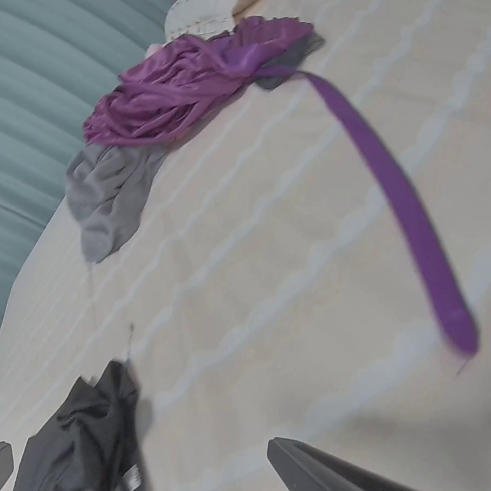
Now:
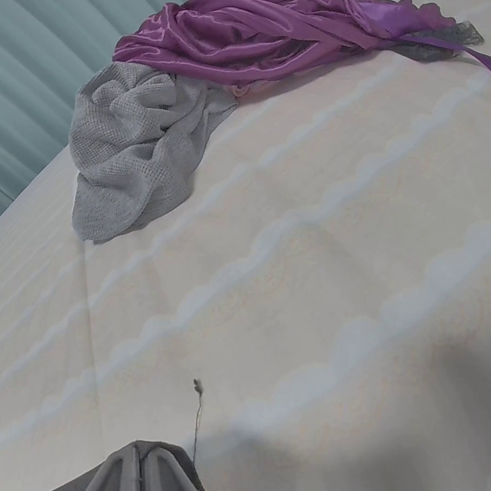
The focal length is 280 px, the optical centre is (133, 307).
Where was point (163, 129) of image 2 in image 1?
[118, 188]
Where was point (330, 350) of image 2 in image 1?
[170, 300]
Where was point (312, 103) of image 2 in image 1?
[199, 150]
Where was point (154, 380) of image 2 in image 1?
[117, 329]
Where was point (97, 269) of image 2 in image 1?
[97, 279]
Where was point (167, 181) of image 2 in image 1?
[122, 224]
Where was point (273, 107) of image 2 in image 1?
[182, 154]
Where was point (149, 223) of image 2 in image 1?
[120, 247]
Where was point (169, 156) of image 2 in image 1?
[121, 208]
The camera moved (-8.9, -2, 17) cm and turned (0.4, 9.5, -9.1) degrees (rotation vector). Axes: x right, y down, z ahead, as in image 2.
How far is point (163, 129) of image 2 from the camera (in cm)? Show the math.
In image 1: (118, 188)
Lens distortion: too large to triangulate
Depth ≈ 23.2 cm
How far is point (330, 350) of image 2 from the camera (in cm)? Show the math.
In image 1: (170, 300)
Lens distortion: too large to triangulate
Depth ≈ 10.0 cm
